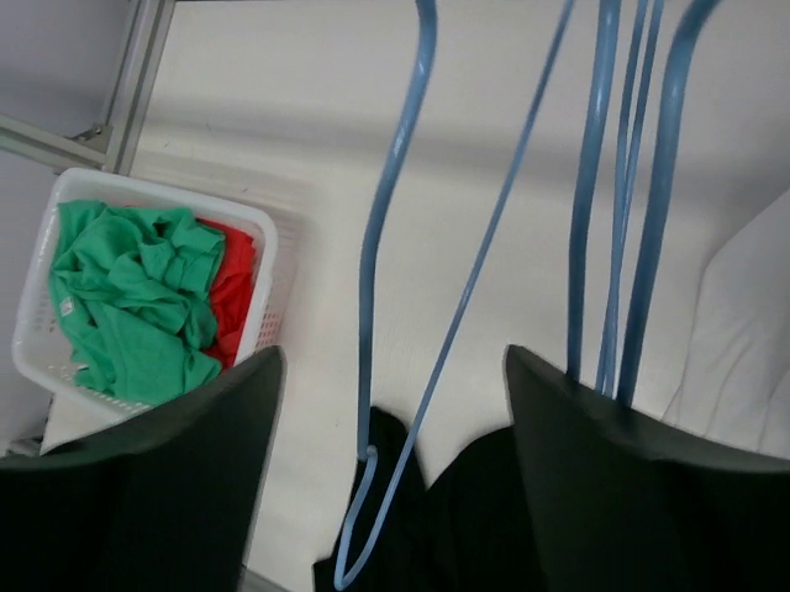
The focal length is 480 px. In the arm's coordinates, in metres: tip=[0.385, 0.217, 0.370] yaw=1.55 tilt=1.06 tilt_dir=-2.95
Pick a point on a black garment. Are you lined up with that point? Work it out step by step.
Black garment: pixel (459, 537)
Spot straight below the gripper: (520, 366)
Error right in the image ≈ -0.063 m
Error up in the image ≈ -0.167 m
Image right, in the arm's axes = (cos(yaw), sin(yaw)) = (cos(1.55), sin(1.55)) = (0.021, 1.000)
Image up, in the arm's axes = (-sin(yaw), cos(yaw)) = (-1.000, 0.021)
Move = error right × image right + error up × image up = -0.063 × (0.021, 1.000) + (-0.167) × (-1.000, 0.021) = (0.166, -0.067) m
New position = tip + move = (0.385, 0.217) + (0.166, -0.067) = (0.551, 0.150) m
Length of the move = √(0.166² + (-0.067)²) = 0.179 m
Lined up (within 0.02 m)? 0.179 ≥ 0.02, so no
